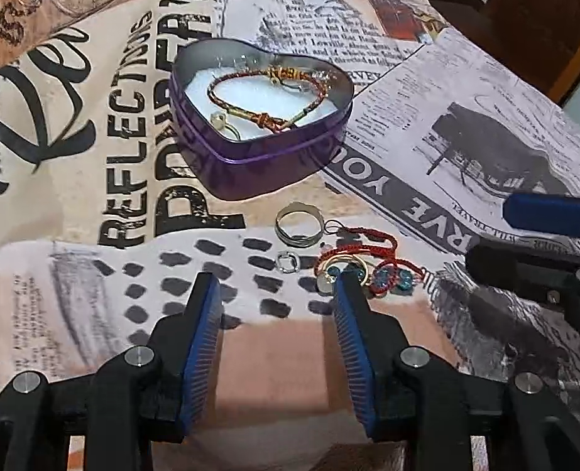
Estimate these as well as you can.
Which has the lower depth value, the point at (291, 223) or the point at (462, 333)?
A: the point at (462, 333)
B: the point at (291, 223)
A: the point at (462, 333)
Tell me how far into the scene the point at (361, 260) sits, measured from the camera.
A: 65mm
B: 165mm
C: 103mm
D: 263mm
B: 165mm
How much distance separates the camera from the point at (352, 137)?
A: 27mm
B: 223mm
C: 110mm
D: 55mm
B: 223mm
